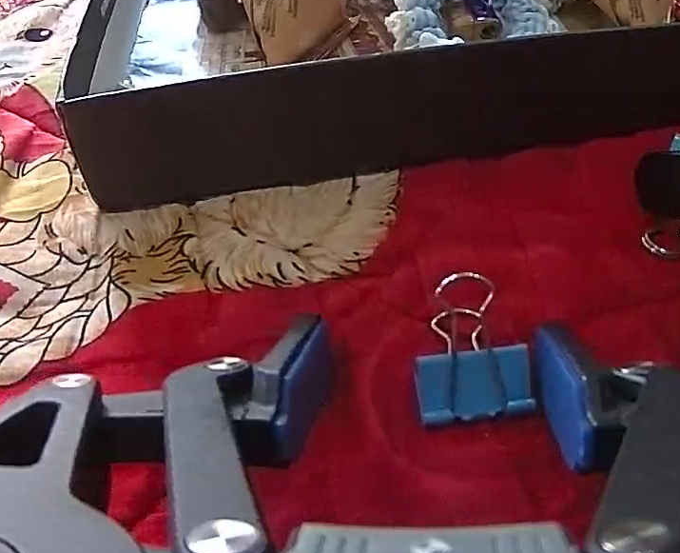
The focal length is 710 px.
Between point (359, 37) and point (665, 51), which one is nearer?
point (665, 51)

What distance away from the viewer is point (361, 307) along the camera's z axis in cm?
18.3

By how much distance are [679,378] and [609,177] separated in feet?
0.424

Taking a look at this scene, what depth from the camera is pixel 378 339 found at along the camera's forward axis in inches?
6.89

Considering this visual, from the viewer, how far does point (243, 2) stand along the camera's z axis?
248mm

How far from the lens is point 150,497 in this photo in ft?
0.489

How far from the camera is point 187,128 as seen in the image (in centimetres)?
19.7

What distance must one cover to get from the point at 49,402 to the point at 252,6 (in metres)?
0.188

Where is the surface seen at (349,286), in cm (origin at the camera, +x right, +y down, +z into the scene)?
(0.2, 0.3, 18.8)

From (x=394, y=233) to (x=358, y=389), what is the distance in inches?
2.14

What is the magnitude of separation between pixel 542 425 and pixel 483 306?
3.8cm

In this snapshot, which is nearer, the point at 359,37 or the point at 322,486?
the point at 322,486

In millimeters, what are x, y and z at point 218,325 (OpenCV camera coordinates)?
(-31, 13, 181)

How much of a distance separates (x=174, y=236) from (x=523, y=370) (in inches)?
4.23

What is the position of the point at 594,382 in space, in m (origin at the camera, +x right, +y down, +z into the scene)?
(0.039, 0.017, 0.104)

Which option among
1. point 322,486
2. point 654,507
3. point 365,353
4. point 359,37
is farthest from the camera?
point 359,37

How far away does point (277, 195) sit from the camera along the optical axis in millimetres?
215

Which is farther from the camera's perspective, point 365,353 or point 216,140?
point 216,140

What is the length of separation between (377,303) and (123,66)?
0.484ft

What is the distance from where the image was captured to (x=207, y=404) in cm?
9.9

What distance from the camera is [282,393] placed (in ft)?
0.372

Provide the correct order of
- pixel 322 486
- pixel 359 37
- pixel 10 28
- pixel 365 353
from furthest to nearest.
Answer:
pixel 10 28, pixel 359 37, pixel 365 353, pixel 322 486

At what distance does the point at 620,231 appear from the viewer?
19.4 cm
